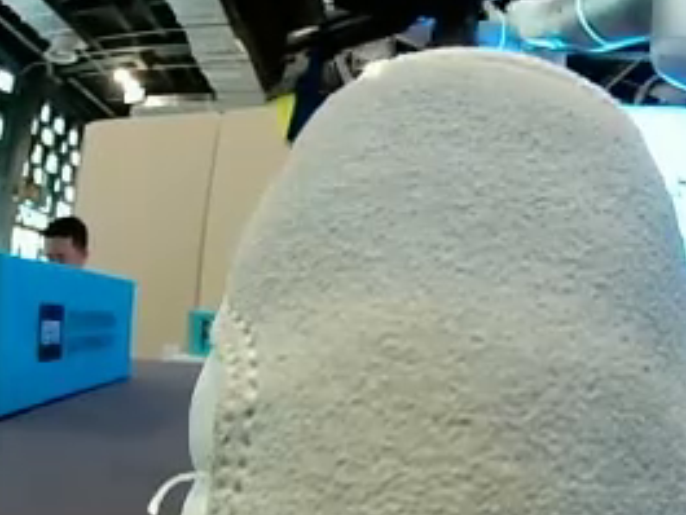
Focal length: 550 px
depth from camera for the point at <658, 389>
(in cm) Answer: 5.8 centimeters or so.
If you measured straight from the point at <324, 350> to the point at <286, 373> with a ruler, what would you get? (in cm) Answer: ~0.5 centimeters
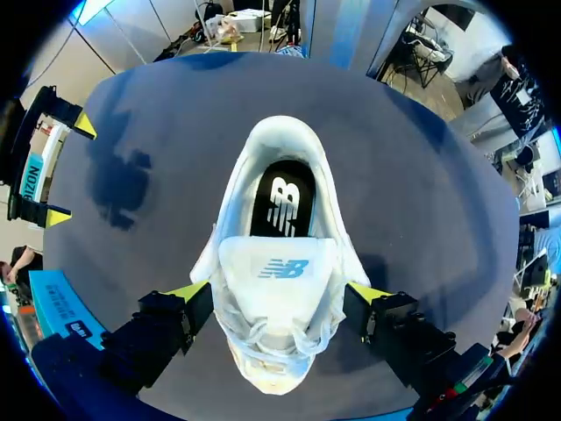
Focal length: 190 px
depth from camera for the point at <152, 260>
(in cm) Answer: 21.6 centimeters or so.
If you measured straight from the point at <126, 203> to the point at <152, 260> with a ruler, what would you get? (in cm) Answer: ~11.2 centimeters
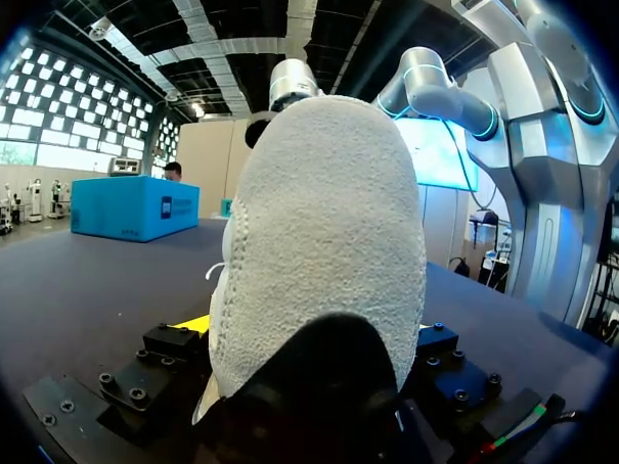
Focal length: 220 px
depth from camera for the point at <478, 281>
(in cm) Answer: 189.0 centimeters or so.
If you measured straight from the point at <326, 67> to the point at <171, 68> with a ruler, what would you get? (in cm) Answer: ~405.2 centimeters
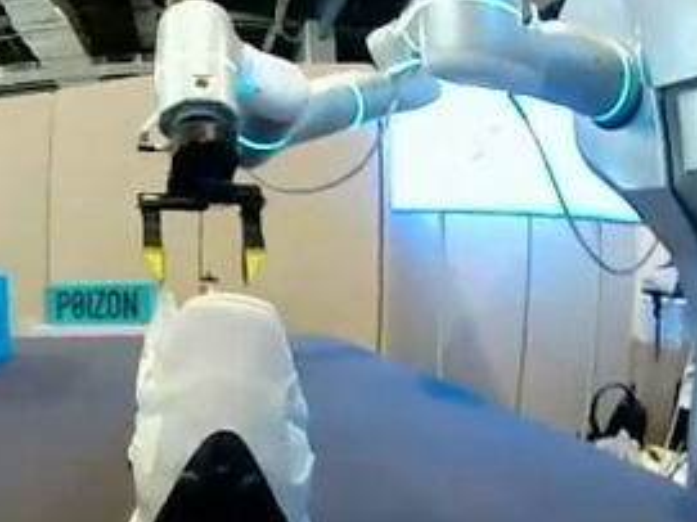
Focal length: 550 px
depth from camera for the point at <551, 230>
(in cm) Answer: 269.2 centimeters or so.
If you measured straight from the point at <261, 245> to the point at <19, 371> with a ruler, what would you get? (in cm) Answer: ~39.2 centimeters
